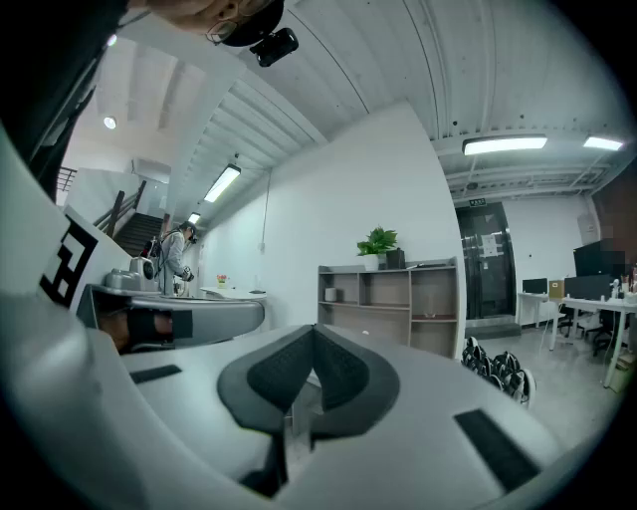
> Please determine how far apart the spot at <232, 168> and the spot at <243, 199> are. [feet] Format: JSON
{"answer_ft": 3.3}
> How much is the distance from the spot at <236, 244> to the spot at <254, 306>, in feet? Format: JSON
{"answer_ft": 8.7}
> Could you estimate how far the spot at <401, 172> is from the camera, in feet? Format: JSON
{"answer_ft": 3.1}
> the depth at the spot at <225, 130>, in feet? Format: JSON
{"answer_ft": 4.5}
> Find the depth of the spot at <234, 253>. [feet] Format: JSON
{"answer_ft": 7.8}
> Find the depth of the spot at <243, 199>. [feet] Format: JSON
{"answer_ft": 8.3}
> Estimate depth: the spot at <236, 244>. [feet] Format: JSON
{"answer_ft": 7.9}
